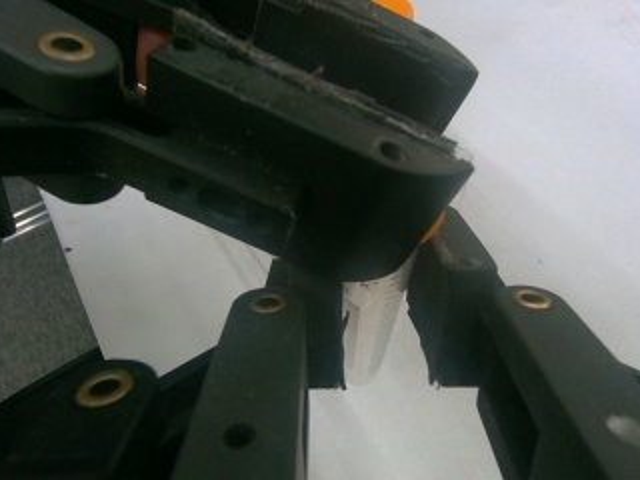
> For my depth test, please say which of the point at (x=73, y=47) and the point at (x=525, y=239) is the farther object. Answer in JSON.
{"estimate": "point at (x=525, y=239)"}
> Let me know whether the point at (x=619, y=261) is farther from the camera than 0.3 m. Answer in JSON.
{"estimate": false}
> In the actual world, the point at (x=73, y=47) is how far from the point at (x=467, y=453), in m? Answer in JSON.
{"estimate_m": 0.190}
> camera to the point at (x=27, y=195) distance pls
Give it in m. Answer in JSON.
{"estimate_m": 1.242}
> I'm trying to figure out if the point at (x=609, y=125) or the point at (x=257, y=349) is closer to the camera. Which? Answer in JSON.
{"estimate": "point at (x=257, y=349)"}
